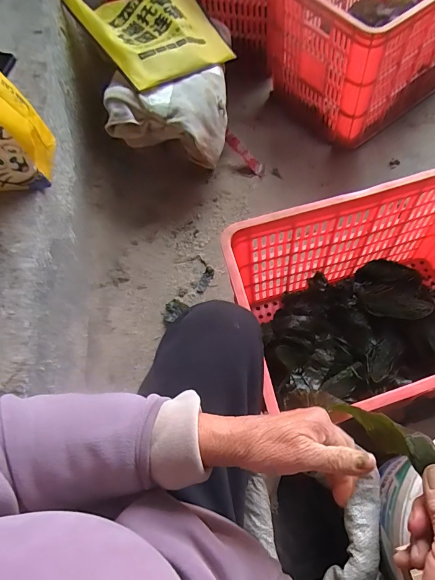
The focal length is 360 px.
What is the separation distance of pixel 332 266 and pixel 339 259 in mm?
28

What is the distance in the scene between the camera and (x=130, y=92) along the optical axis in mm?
925

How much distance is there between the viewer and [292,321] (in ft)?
2.477

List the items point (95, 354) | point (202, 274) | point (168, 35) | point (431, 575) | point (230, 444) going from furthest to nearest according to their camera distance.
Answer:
point (168, 35) > point (202, 274) > point (95, 354) > point (230, 444) > point (431, 575)

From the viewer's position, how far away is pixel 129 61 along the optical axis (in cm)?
95.0

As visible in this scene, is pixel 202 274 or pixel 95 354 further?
pixel 202 274

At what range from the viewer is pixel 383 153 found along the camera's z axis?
1048 millimetres

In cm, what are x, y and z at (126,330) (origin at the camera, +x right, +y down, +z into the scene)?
(-21.0, 10.9, 87.4)

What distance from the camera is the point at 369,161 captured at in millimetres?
1041

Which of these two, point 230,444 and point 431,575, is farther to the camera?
point 230,444

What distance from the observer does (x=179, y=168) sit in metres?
1.085

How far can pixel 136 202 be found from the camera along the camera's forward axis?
108.5cm

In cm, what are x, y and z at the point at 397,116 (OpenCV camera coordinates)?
(55.8, -51.3, 113.4)

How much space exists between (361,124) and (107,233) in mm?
743

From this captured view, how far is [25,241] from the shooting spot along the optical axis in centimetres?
71.3

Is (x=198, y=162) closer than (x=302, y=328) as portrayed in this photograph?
No

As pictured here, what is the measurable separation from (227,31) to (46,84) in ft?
1.868

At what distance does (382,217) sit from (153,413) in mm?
603

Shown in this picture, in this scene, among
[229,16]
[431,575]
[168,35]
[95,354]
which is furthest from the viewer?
[229,16]

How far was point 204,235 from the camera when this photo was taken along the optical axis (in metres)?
0.985

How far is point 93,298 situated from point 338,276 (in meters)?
0.589

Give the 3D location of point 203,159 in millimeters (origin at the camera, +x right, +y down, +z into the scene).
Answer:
(-26, -325, 1030)

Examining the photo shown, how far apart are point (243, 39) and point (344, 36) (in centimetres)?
41.2
